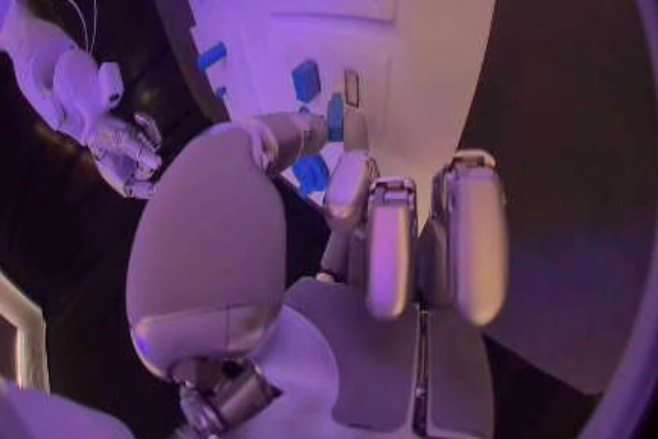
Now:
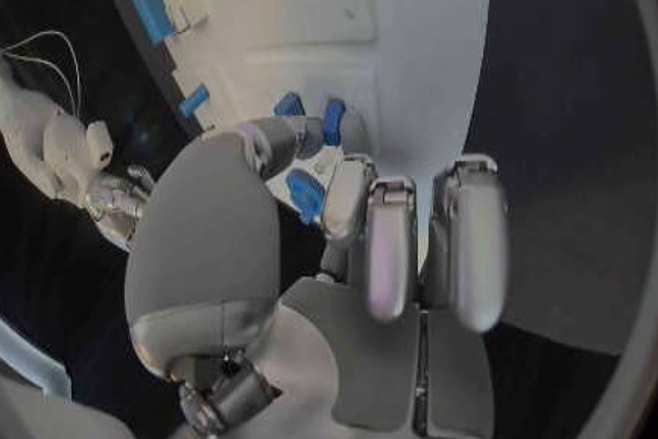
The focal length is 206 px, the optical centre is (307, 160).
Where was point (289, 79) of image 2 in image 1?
[309, 47]
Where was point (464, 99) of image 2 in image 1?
[465, 91]
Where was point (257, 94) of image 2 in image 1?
[275, 58]
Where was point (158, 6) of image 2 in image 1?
out of view
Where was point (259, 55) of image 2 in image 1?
[283, 20]
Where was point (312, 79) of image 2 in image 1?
[331, 50]
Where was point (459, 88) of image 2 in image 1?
[462, 80]
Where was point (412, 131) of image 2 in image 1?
[416, 114]
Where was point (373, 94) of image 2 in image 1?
[384, 73]
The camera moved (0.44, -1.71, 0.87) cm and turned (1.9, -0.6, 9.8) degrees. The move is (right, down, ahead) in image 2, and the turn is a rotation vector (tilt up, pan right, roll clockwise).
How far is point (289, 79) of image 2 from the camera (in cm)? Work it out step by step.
Same point in image 1: (309, 47)
Lens distortion: too large to triangulate
Depth ≈ 14.0 cm
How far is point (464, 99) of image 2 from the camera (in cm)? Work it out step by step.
Same point in image 1: (465, 91)
Lens distortion: too large to triangulate
Depth ≈ 7.9 cm
